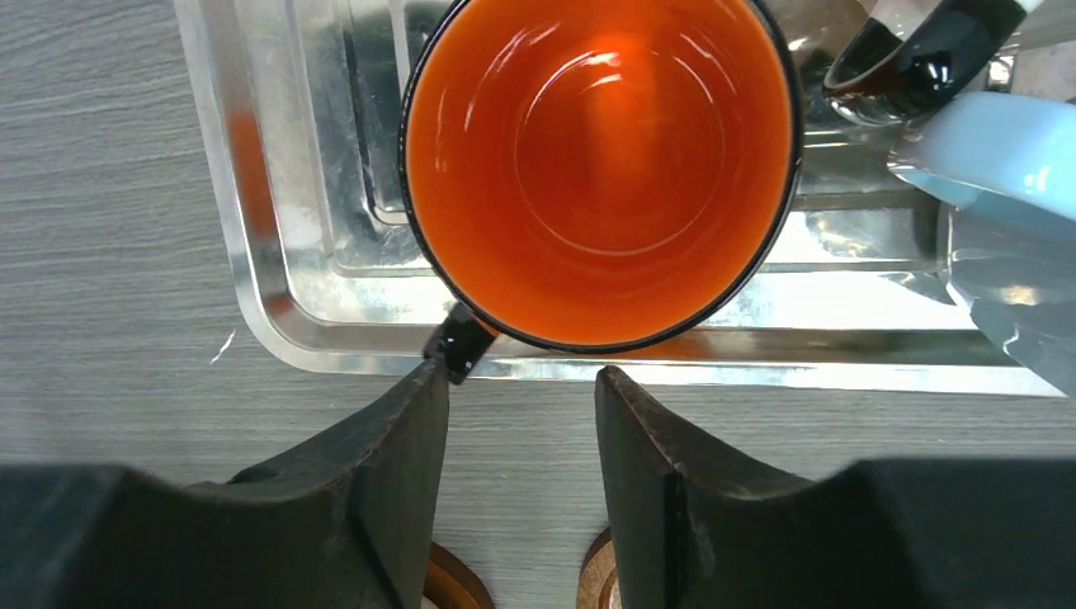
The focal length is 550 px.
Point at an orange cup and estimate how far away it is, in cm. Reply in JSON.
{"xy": [603, 130], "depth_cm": 13.9}
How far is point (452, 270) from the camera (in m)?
0.118
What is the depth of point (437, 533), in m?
0.269
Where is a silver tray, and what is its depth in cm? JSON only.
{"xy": [841, 320], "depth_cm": 19.8}
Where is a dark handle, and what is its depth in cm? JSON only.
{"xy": [461, 339], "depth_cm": 14.3}
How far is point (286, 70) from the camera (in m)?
0.218
